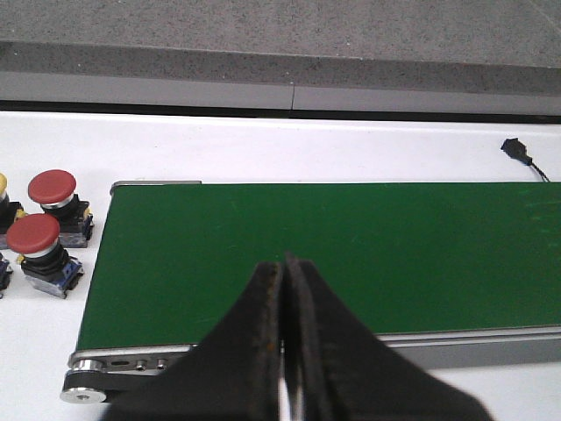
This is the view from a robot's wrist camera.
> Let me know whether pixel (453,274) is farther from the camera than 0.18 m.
yes
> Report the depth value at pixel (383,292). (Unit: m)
0.332
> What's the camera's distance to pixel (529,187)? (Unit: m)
0.422
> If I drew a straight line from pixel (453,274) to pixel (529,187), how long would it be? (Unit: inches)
5.7
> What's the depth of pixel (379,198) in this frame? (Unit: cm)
39.8
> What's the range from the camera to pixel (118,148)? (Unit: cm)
51.1
